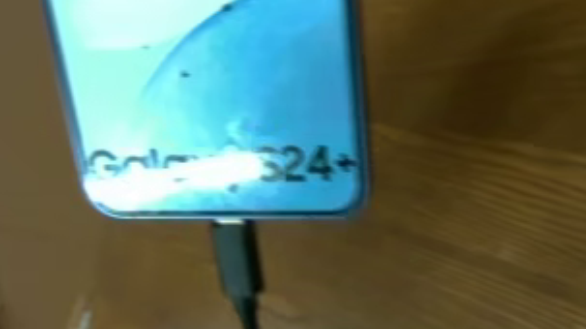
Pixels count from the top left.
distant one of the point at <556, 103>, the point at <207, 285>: The point at <207, 285>
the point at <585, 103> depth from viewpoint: 13.6 inches
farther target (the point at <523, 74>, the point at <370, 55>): The point at <370, 55>
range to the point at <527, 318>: 13.5 inches
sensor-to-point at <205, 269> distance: 26.0 inches
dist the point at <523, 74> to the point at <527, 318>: 6.0 inches
